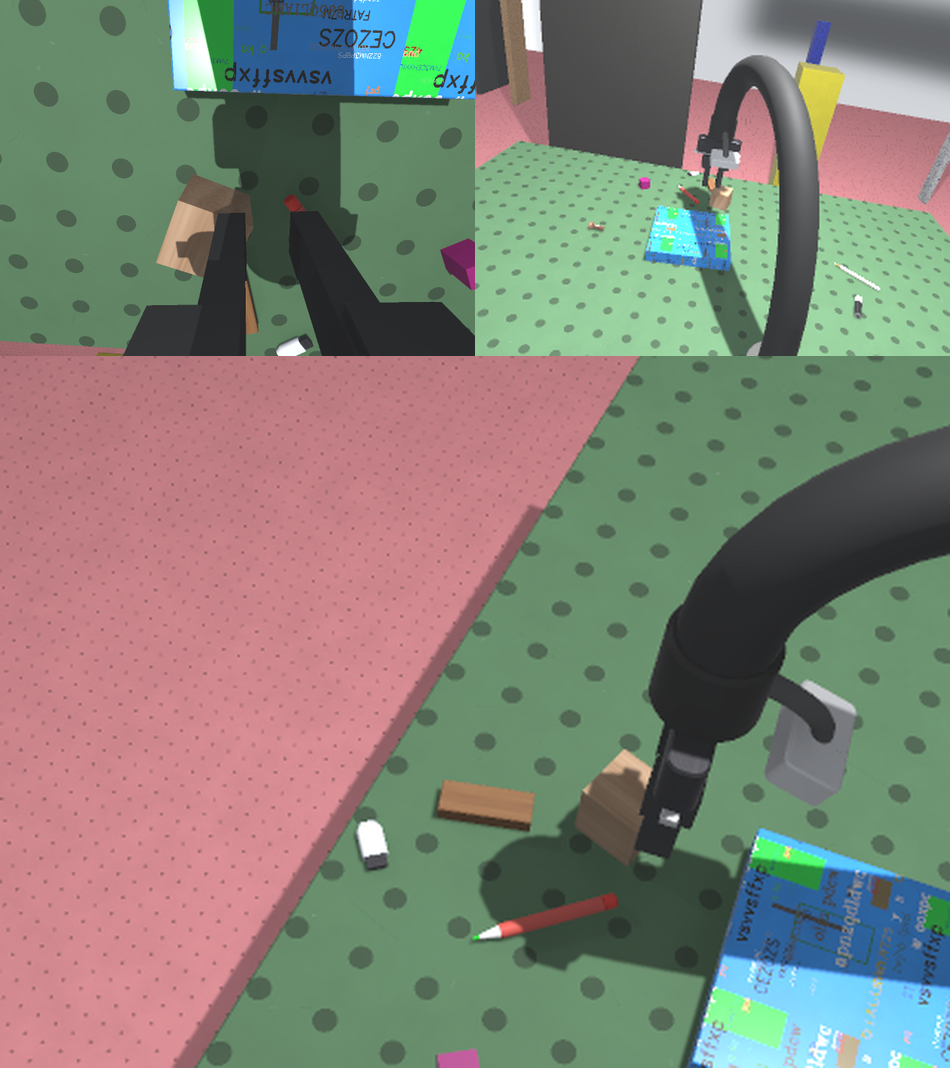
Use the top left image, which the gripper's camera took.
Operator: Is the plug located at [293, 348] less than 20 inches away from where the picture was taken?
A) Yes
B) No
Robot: A
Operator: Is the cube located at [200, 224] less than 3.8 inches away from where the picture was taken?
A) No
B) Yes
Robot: A
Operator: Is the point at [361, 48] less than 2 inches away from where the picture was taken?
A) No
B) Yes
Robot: A
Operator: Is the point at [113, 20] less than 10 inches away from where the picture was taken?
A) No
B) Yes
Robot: B
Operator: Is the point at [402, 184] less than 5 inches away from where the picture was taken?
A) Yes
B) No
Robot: B
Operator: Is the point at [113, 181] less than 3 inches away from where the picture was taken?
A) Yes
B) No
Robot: B
